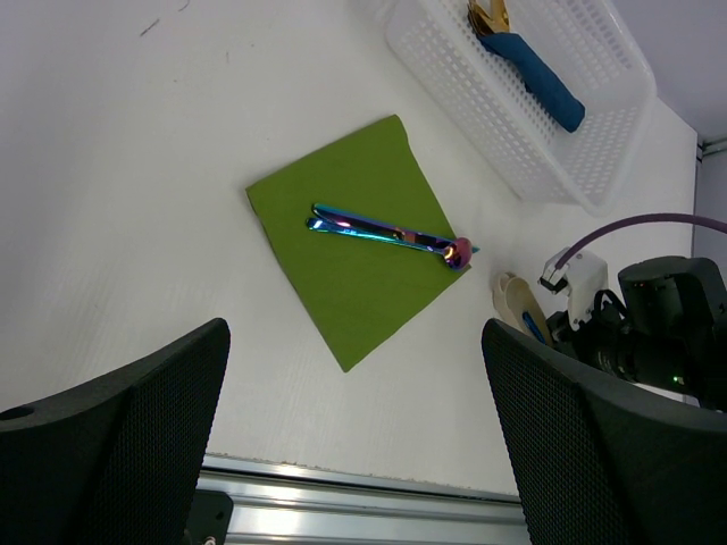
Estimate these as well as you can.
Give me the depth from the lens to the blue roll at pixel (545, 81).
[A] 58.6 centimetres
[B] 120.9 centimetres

A

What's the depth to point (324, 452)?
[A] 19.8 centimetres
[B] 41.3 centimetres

B

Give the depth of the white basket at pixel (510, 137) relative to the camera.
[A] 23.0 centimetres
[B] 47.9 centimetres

B

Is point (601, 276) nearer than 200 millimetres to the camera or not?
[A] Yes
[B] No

B

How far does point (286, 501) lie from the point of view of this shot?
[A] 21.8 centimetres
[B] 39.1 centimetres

B

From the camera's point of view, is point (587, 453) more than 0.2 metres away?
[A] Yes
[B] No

B

